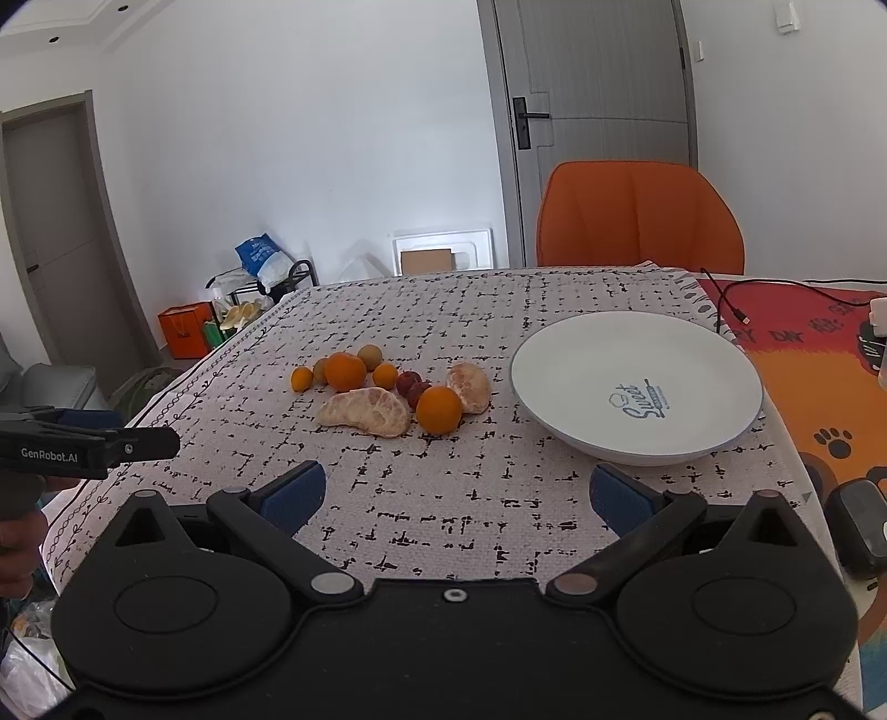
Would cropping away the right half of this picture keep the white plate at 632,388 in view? No
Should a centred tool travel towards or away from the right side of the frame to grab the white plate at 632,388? Towards
